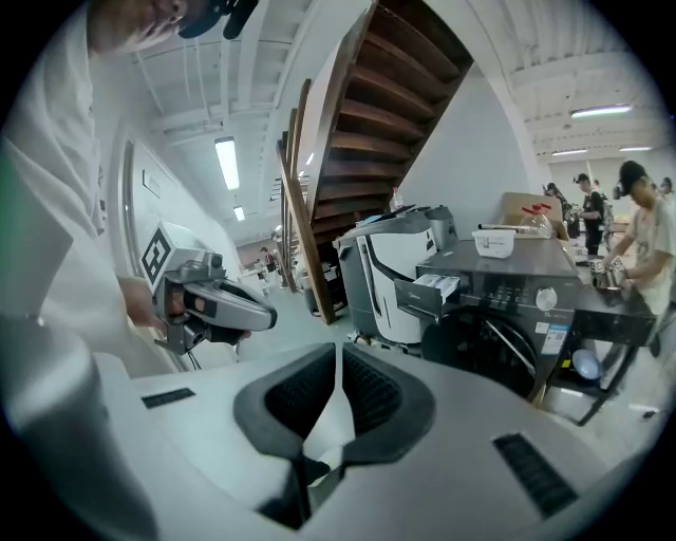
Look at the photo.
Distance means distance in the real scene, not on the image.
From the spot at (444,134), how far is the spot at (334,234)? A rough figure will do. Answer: 6 feet
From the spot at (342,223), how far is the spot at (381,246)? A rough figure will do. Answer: 4 feet
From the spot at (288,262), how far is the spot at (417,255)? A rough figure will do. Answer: 8 feet
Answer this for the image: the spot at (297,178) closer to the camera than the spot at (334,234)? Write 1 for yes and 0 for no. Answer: 1
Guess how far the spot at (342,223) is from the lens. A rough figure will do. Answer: 7 feet
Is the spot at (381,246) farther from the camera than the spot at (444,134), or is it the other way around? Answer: The spot at (444,134)
